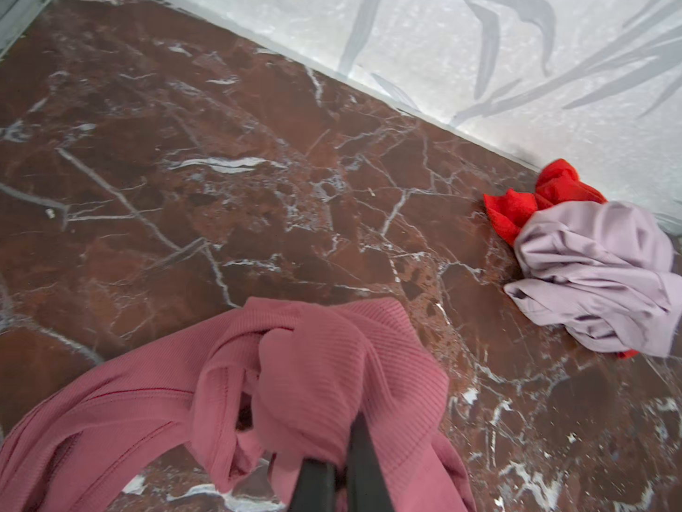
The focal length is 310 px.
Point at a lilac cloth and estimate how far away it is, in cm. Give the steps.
Pixel: (602, 286)
Edge pixels: (575, 337), (631, 204)
Apparent span = sqrt((631 - 575)**2 + (337 - 204)**2) = 144 px
Physical span ~ 17.8 cm
Distance from the camera = focal length * physical span / apparent span = 310 * 17.8 / 144 = 38.3 cm
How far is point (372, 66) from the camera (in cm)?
47.5
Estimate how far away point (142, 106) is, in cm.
33.7
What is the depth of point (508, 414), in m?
0.374
